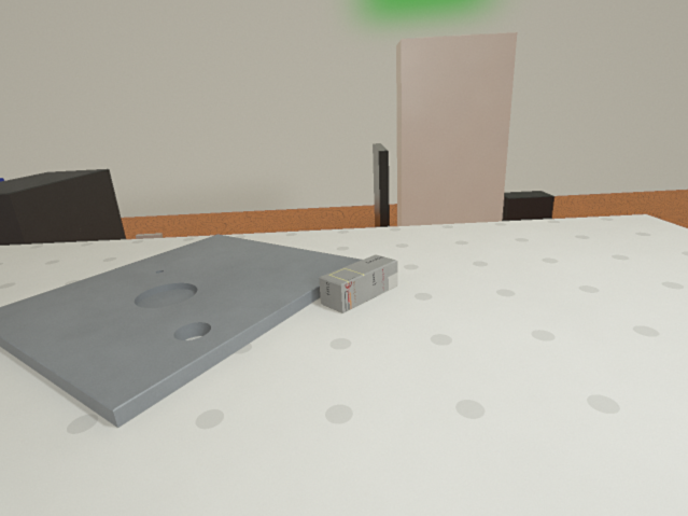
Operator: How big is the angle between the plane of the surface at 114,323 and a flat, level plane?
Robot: roughly 0°
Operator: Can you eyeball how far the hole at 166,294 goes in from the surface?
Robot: roughly 0.5 cm
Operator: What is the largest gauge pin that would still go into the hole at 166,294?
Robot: roughly 3.8 cm
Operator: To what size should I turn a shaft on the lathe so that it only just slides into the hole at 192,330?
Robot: roughly 1.9 cm
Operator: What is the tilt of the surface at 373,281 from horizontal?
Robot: roughly 90°
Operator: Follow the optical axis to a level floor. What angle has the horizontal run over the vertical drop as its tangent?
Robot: roughly 70°
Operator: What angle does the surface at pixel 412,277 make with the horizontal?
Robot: roughly 0°
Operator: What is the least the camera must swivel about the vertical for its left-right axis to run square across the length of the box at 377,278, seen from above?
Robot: roughly 46°
